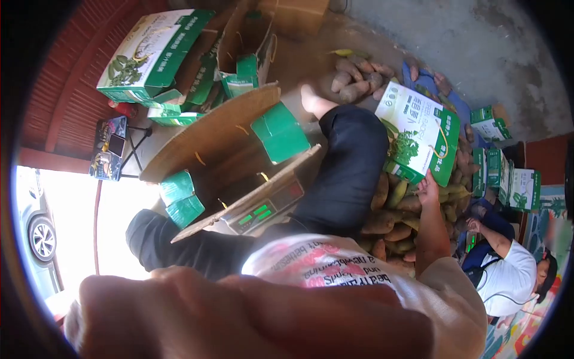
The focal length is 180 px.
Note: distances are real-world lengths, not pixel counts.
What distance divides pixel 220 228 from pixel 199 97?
1.713 feet

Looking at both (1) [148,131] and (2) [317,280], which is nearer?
(2) [317,280]

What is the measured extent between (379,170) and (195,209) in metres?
0.441

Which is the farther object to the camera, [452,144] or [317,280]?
[452,144]

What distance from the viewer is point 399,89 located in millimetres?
611

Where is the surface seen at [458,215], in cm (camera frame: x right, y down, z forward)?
(109.6, 25.8, 90.5)

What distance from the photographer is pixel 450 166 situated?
487 mm

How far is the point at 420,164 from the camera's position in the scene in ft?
1.717

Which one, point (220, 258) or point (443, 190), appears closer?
point (220, 258)

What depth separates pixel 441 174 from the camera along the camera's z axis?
49.0cm

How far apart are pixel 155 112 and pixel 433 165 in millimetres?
1075

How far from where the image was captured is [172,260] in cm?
29.6

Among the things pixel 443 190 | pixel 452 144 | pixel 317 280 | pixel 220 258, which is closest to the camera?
pixel 317 280

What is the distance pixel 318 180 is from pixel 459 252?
1.303 metres

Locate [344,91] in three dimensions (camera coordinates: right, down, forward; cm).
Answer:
(19.9, -39.4, 74.9)

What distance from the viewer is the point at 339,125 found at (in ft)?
1.481

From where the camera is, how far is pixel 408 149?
0.543m

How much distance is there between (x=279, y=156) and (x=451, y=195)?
3.073 feet

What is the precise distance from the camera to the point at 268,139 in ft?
1.300

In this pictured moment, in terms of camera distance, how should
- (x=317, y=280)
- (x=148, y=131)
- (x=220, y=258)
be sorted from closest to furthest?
(x=317, y=280), (x=220, y=258), (x=148, y=131)

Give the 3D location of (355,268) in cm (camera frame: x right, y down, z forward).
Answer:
(7.4, 12.1, 21.9)

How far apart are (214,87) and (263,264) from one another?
1.963ft

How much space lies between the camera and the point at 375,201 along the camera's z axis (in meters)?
0.762
